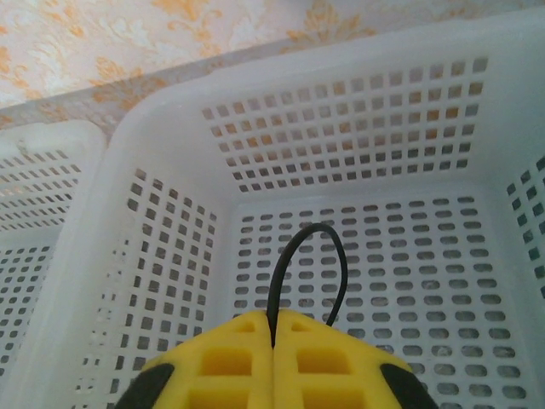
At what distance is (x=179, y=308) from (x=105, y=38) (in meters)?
0.171

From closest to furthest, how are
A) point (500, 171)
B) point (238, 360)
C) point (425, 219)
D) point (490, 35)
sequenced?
point (238, 360) → point (490, 35) → point (500, 171) → point (425, 219)

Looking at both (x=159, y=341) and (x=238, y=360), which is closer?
(x=238, y=360)

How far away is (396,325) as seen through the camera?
0.658ft

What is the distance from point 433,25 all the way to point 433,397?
0.202m

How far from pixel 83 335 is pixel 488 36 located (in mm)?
238

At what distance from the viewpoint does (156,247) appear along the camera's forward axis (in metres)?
0.202

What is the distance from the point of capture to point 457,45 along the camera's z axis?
0.528 ft

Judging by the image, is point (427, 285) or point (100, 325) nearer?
point (100, 325)

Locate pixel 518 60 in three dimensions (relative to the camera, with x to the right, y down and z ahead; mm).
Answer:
(115, -67, 157)

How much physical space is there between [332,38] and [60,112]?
0.213 meters

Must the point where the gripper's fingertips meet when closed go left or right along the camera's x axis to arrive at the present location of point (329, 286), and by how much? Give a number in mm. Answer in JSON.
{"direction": "right", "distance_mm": 35}

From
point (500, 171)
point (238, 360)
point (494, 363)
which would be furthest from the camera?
point (500, 171)

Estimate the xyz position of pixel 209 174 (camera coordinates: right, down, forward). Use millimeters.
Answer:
(-47, -19, 232)

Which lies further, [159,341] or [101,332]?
[159,341]

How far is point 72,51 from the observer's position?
20.9 cm

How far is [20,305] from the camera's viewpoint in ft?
0.955

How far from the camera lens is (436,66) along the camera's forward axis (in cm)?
16.9

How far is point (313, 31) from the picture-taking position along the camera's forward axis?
19.2cm

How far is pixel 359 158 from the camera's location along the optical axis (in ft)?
0.723

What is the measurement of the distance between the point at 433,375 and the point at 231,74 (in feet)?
0.679

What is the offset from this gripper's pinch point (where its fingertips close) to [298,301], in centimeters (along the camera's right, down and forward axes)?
(1.5, 3.2, 13.0)

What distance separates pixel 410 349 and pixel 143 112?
0.705 ft

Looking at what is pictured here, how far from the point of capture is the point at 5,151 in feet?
0.781

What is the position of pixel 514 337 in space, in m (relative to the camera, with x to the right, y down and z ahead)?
(0.131, 0.075, 0.181)

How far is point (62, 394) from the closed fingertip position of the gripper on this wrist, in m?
0.114

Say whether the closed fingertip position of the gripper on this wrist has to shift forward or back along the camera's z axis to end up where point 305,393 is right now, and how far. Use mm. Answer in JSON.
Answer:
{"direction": "back", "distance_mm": 38}
